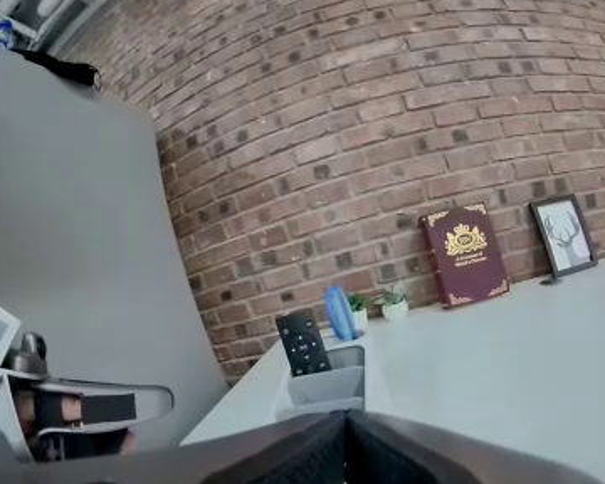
### The black remote @ (301, 343) and the surface at (414, 296): distance?
45.7 cm

### Checking: how far is the black remote @ (301, 343) from my camera right now?
25.6 cm

### Determine whether the surface at (415, 259) or the surface at (242, 210) is closer to the camera.
the surface at (415, 259)

